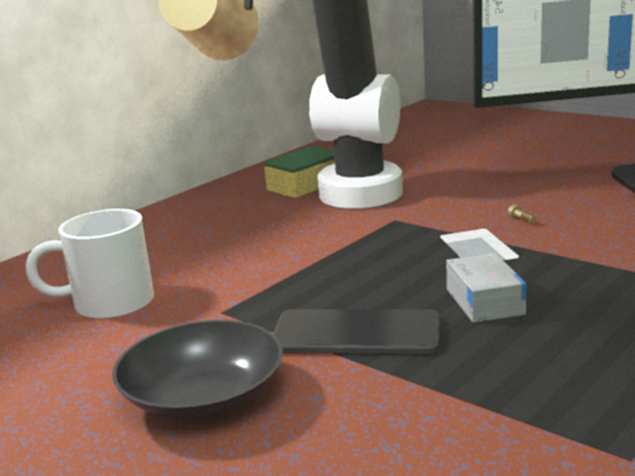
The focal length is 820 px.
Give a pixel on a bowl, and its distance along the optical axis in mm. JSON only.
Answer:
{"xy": [197, 368], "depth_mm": 674}

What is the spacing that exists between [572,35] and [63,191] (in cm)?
61.5

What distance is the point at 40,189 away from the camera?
0.96 meters

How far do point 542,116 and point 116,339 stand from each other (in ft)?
2.89

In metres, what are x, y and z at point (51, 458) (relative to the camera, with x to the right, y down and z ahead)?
(-0.188, 0.156, 0.581)

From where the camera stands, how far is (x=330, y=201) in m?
1.02

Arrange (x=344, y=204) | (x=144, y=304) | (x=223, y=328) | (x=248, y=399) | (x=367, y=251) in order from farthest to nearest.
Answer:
(x=344, y=204), (x=367, y=251), (x=144, y=304), (x=223, y=328), (x=248, y=399)

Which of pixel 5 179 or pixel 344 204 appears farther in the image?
pixel 344 204

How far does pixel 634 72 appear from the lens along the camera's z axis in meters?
0.93

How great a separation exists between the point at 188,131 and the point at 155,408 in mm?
603

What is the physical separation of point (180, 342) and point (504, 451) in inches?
11.04

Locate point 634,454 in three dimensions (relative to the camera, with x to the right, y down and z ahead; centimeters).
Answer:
(20.7, 14.1, 53.5)

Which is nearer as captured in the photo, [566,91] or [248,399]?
[248,399]

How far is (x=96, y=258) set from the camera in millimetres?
762

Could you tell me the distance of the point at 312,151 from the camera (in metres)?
1.12

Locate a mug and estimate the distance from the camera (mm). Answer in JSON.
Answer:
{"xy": [100, 263], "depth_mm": 764}

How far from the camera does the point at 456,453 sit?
552 millimetres

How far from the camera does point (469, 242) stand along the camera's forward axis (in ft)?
2.90

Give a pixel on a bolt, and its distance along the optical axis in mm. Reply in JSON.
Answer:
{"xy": [519, 213], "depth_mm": 928}

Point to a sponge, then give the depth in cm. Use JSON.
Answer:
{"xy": [298, 171], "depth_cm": 105.6}

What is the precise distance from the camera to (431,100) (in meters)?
1.53
